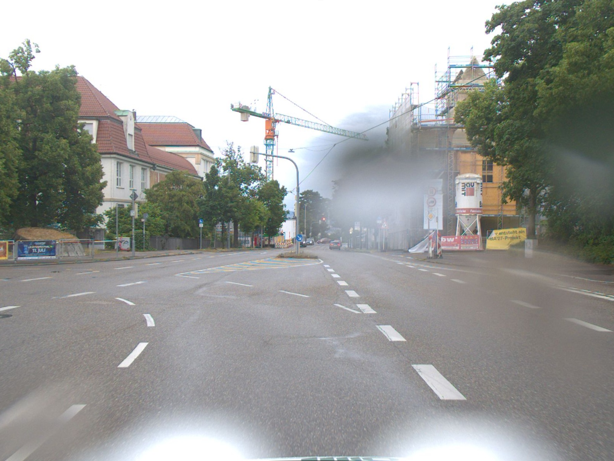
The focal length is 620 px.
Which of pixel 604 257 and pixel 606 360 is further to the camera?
pixel 604 257

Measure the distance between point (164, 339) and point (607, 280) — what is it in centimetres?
1507

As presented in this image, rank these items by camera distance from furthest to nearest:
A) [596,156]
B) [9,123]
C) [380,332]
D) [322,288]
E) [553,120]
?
[9,123]
[553,120]
[596,156]
[322,288]
[380,332]

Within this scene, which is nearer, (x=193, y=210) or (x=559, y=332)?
(x=559, y=332)

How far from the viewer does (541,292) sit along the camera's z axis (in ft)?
50.9

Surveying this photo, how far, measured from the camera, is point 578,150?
22699mm

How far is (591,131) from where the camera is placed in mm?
22615

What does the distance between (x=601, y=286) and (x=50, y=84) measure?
1431 inches

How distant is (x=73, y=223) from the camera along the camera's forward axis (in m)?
44.1

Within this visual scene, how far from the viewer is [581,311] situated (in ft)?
39.5

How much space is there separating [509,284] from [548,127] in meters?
9.44

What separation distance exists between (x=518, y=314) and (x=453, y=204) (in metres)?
49.5

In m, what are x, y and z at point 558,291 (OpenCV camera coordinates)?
(6.50, 1.50, 15.87)

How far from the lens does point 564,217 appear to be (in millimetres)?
30811

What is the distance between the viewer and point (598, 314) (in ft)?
38.0

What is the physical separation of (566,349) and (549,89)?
18556mm

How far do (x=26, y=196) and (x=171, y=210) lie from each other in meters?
24.4

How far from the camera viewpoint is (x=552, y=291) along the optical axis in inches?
616

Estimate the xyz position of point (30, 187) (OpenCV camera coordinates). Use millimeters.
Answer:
(-18261, -2715, 41210)

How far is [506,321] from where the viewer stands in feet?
34.5

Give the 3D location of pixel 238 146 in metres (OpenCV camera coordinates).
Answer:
(-8.77, -10.22, 79.81)

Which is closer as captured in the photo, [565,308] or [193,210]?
[565,308]

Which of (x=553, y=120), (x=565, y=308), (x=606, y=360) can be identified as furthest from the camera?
(x=553, y=120)
